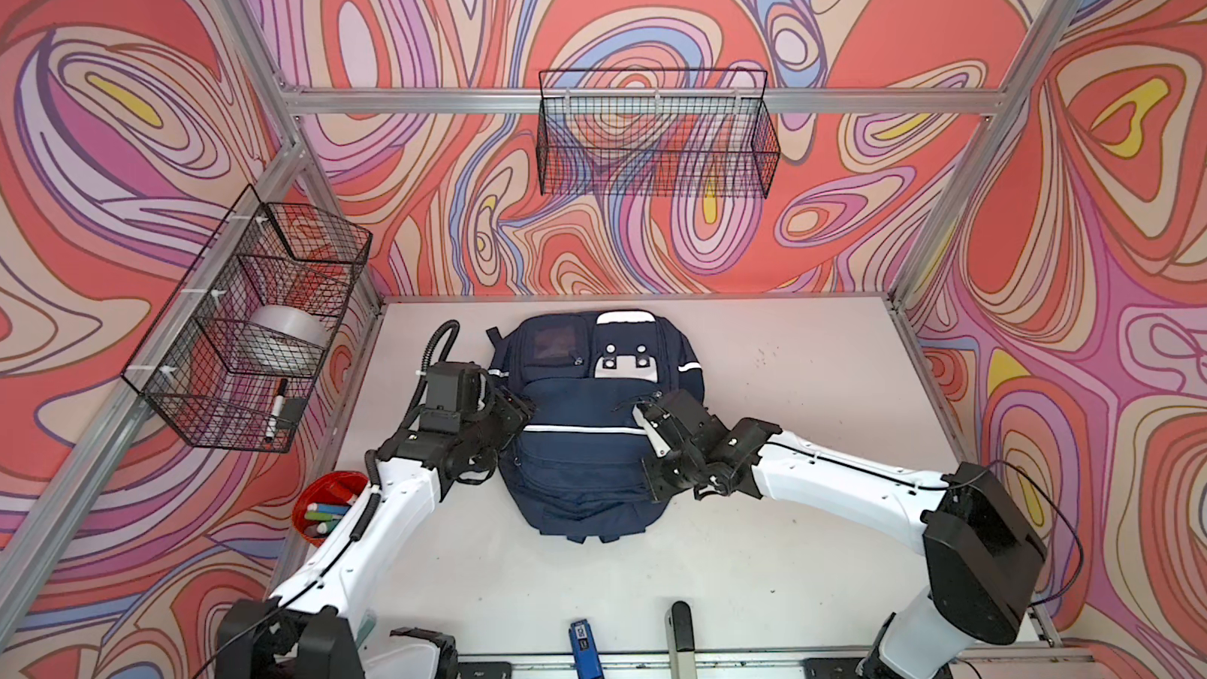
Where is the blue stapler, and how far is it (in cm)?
(587, 664), 74.0 cm
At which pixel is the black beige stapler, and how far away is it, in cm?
(680, 616), 76.2 cm
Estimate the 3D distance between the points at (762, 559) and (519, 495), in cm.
40.1
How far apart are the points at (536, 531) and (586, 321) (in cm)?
40.6
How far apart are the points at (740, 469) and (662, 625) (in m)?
0.343
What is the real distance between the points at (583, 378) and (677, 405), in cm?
32.5
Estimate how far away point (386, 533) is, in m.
0.493
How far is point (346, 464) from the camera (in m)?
0.968
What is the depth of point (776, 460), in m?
0.566
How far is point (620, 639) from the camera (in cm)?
79.1
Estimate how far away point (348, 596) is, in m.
0.435
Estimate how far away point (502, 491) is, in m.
0.895
